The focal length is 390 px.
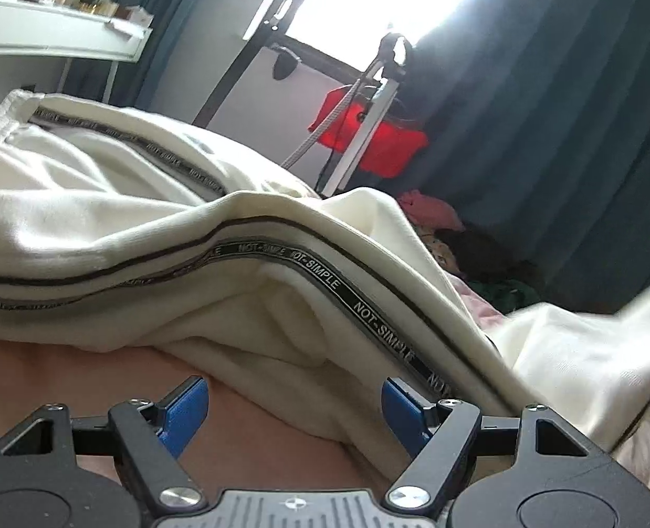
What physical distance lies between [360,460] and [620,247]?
1.92 m

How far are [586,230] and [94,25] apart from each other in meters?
2.23

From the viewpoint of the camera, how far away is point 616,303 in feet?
5.16

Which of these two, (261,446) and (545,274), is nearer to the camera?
(261,446)

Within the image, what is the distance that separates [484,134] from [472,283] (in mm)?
698

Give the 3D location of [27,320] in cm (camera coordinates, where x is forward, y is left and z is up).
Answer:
(15.1, 14.6, -2.5)

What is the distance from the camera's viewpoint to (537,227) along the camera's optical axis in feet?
5.18

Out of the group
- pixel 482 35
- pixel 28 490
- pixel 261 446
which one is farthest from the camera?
pixel 482 35

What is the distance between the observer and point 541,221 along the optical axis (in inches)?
61.73

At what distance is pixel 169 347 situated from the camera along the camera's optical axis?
0.699 feet

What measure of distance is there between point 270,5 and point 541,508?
6.788 feet

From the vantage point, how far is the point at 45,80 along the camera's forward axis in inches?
54.82

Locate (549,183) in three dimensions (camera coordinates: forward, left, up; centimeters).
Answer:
(151.4, -100.0, 36.8)

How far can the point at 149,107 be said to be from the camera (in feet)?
5.83

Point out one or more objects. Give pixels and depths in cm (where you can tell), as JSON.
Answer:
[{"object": "pink bed sheet", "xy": [30, 386], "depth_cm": 14.0}, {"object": "white dresser", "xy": [4, 34]}, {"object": "red bag", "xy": [396, 151], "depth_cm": 131.3}]

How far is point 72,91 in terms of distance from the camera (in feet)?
5.29

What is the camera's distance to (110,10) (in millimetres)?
1327

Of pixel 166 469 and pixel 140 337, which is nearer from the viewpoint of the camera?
pixel 166 469
